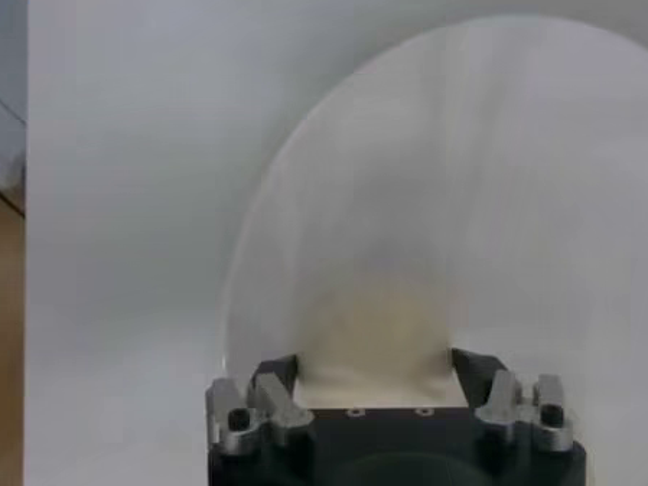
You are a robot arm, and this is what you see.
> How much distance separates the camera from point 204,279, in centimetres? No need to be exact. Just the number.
24
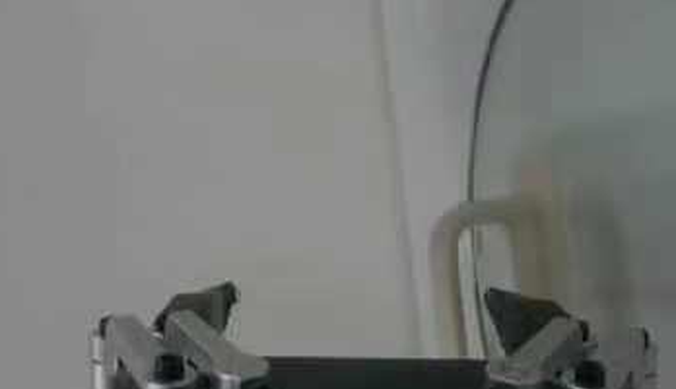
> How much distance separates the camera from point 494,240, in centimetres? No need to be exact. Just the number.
37
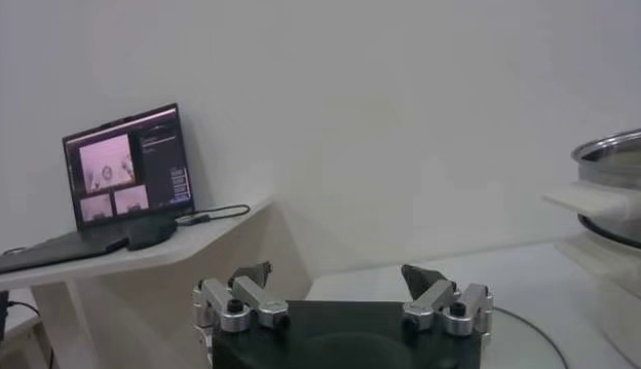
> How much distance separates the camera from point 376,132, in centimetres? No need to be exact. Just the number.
72
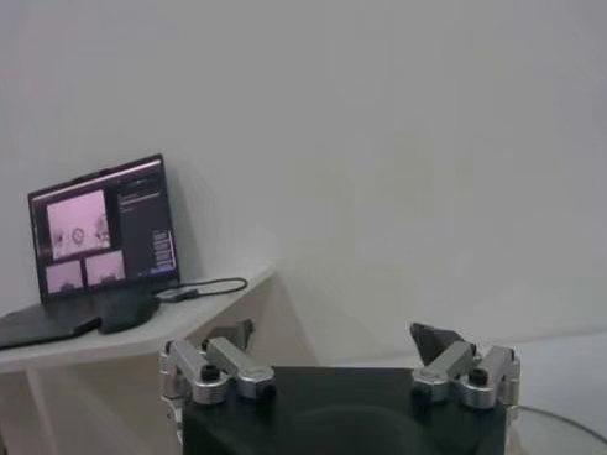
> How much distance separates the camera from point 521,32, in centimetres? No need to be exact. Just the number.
62
